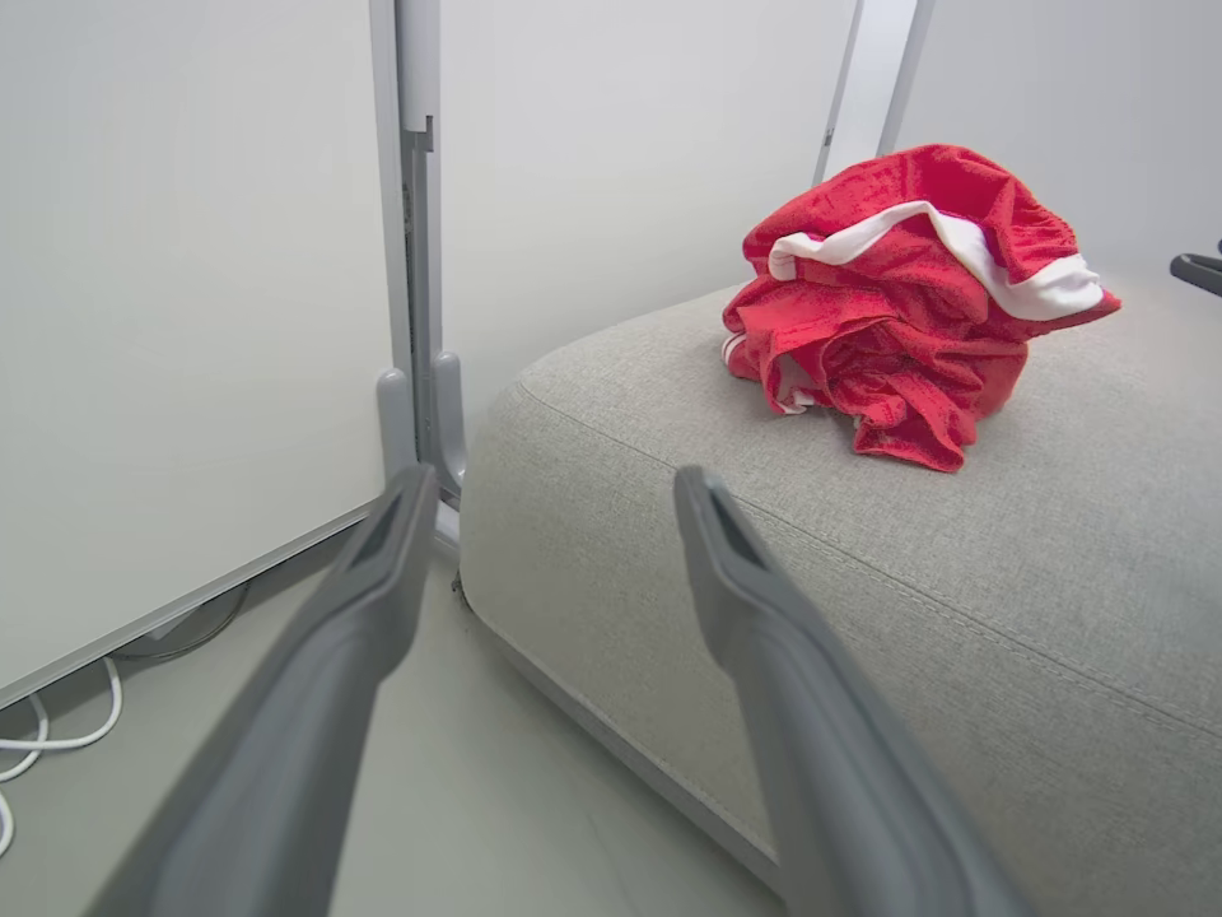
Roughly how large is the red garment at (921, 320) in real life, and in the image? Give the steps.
Real span ~ 18.9 cm
Endpoints: (798, 198), (1004, 402)
Span in pixels = sqrt((1004 - 798)**2 + (402 - 198)**2) = 290 px
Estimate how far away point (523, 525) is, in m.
0.478
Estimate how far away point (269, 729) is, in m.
0.059
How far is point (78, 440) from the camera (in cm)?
49.0
